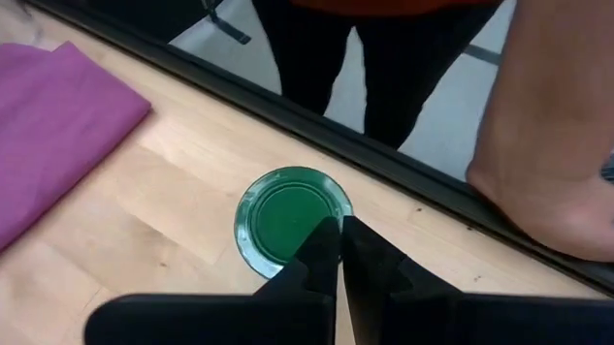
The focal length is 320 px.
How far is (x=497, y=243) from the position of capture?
0.697ft

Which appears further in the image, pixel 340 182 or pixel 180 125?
pixel 180 125

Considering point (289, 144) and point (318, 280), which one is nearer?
point (318, 280)

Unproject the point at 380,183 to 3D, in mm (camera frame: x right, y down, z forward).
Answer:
(54, 8, 232)

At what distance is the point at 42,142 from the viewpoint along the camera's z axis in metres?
0.236

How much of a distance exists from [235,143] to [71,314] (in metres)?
0.157

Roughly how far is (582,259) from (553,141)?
0.088 metres

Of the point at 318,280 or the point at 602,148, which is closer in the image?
the point at 318,280

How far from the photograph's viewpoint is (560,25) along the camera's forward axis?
0.138m

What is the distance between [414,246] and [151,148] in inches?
8.32

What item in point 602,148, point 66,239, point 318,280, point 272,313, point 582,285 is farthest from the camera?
point 66,239

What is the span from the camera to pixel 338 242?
82 millimetres

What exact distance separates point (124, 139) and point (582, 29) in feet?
0.959

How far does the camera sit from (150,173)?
0.240 metres

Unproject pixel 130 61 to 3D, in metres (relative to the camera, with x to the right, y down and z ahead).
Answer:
(-0.159, -0.100, 0.281)

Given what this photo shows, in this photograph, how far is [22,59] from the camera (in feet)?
0.838

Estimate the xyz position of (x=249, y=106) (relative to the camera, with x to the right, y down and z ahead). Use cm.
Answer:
(-4.5, -5.2, 24.9)

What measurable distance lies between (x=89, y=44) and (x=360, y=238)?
1.078 ft

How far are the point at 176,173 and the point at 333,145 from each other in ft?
0.397

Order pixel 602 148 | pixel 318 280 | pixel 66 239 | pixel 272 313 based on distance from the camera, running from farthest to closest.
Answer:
pixel 66 239
pixel 602 148
pixel 318 280
pixel 272 313

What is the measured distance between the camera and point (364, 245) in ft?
0.260

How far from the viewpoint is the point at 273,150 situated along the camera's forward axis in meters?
0.245

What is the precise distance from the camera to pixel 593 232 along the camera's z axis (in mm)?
176
